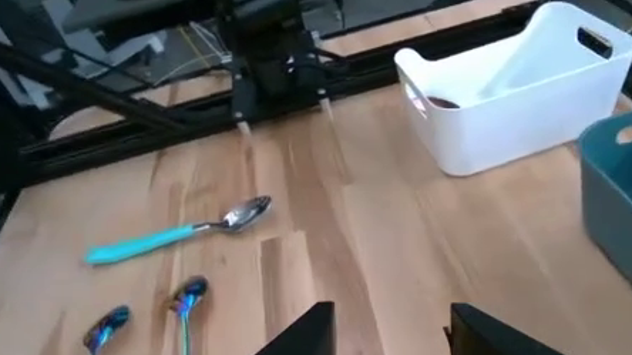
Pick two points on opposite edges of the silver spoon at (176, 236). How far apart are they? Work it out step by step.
Actual size ≈ 18.7 cm
Edges: (89, 263), (269, 208)
Apparent size = √((269 - 89)² + (263 - 208)²) = 188 px
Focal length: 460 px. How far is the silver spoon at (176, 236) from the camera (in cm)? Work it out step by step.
Depth = focal length × actual size / apparent size = 460 × 18.7 / 188 = 45.8 cm
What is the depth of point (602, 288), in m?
0.34
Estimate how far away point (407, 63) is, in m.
0.47
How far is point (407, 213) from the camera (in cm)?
43.3
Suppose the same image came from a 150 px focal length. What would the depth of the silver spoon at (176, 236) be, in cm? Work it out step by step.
Depth = focal length × actual size / apparent size = 150 × 18.7 / 188 = 14.9 cm
